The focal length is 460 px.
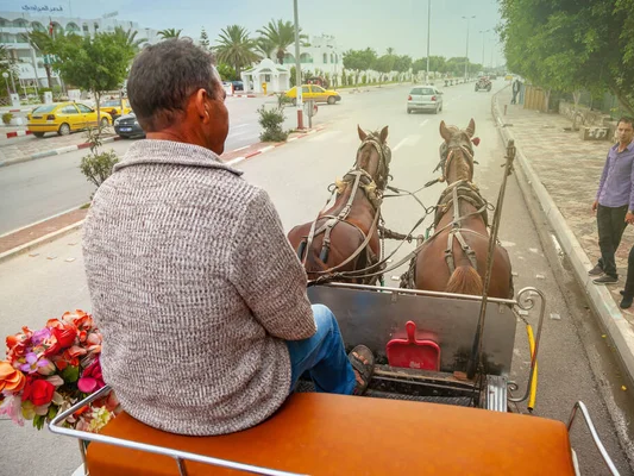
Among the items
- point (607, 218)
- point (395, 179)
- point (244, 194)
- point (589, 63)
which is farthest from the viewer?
point (395, 179)

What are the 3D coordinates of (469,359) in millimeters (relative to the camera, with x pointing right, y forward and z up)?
(931, 2771, -744)

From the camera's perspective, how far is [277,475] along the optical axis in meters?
1.24

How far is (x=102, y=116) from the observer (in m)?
20.7

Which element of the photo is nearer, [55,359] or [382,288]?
[55,359]

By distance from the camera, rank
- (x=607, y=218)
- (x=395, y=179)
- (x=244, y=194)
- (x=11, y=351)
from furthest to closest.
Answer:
(x=395, y=179) → (x=607, y=218) → (x=11, y=351) → (x=244, y=194)

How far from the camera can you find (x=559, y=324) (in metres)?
4.58

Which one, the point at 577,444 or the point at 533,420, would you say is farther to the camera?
the point at 577,444

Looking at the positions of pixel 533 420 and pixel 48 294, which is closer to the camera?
pixel 533 420

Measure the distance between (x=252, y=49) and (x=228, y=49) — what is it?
3.65 meters

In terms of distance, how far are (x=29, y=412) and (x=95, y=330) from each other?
432 mm

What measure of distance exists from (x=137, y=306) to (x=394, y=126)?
1945cm

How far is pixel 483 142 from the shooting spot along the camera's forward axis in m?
15.9

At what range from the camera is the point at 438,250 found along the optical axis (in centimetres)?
351

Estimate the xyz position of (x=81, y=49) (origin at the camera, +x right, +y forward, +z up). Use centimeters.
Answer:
(-845, 1665, 678)

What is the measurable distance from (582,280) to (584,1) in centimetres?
372

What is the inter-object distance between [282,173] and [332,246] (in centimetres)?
794

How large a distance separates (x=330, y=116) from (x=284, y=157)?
13149 mm

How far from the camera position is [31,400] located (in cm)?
203

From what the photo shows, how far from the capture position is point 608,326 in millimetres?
4399

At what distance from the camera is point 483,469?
4.49 ft

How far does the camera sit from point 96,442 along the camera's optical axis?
1480 millimetres

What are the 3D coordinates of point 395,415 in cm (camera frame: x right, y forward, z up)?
(28, 161, -63)
